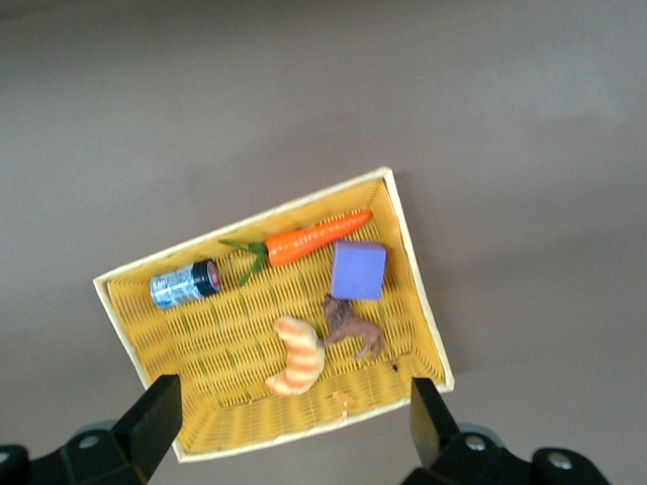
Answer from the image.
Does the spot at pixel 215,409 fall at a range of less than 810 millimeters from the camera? yes
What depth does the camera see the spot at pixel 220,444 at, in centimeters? 53.2 centimeters
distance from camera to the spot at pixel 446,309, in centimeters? 53.6 centimeters
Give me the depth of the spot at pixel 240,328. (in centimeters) 54.9 centimeters
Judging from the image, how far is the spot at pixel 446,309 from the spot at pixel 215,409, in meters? 0.365 meters
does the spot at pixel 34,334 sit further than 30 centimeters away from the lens yes
